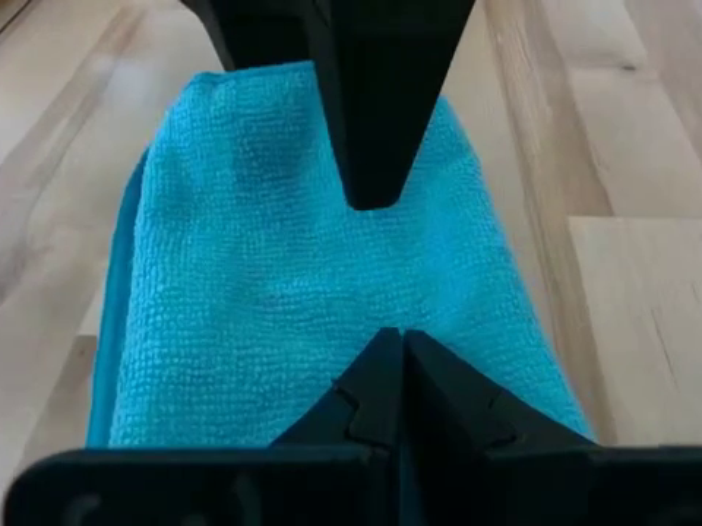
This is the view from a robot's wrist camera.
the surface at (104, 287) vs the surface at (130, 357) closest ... The surface at (130, 357)
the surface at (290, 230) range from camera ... 5.0 in
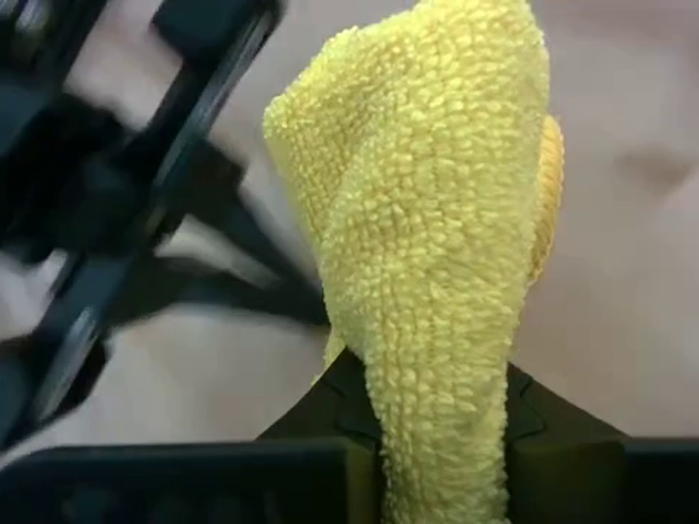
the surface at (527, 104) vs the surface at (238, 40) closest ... The surface at (527, 104)
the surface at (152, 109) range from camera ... 13.8 in
